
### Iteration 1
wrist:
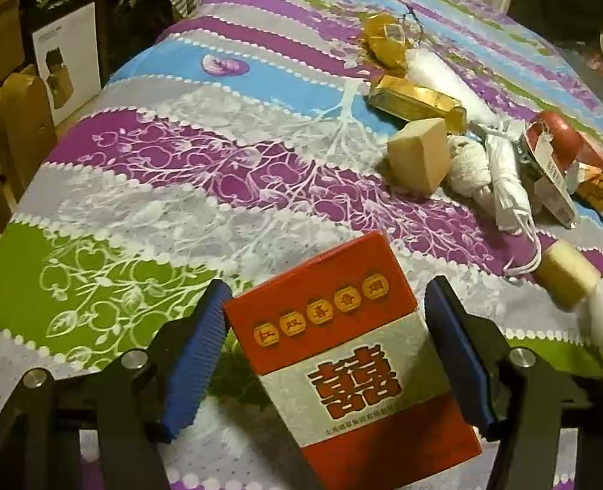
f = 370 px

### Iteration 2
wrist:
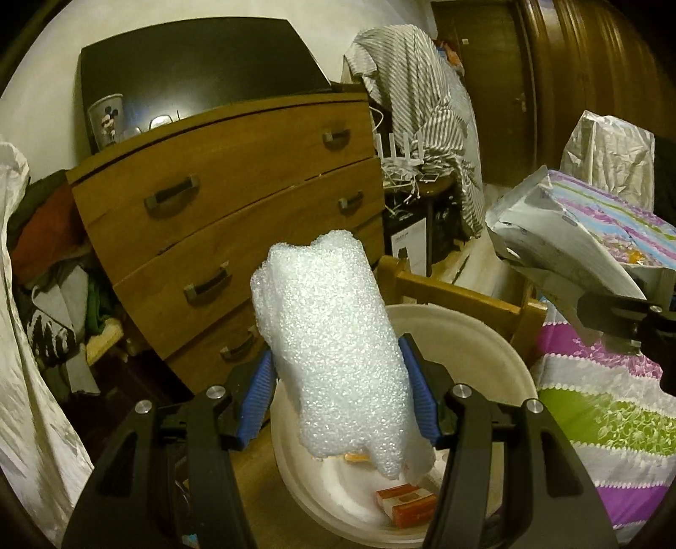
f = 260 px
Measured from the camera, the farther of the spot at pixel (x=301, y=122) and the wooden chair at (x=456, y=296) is the spot at pixel (x=301, y=122).
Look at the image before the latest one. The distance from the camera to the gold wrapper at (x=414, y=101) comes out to 28.9 centimetres.
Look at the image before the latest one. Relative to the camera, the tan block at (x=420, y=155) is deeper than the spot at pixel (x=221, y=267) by 5.9 centimetres.
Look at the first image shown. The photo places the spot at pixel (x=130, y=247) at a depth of 17.0 centimetres.
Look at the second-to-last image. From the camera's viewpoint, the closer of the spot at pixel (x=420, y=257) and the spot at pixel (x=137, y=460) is the spot at pixel (x=137, y=460).
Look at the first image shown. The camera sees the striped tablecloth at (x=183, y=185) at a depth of 20.5 centimetres.
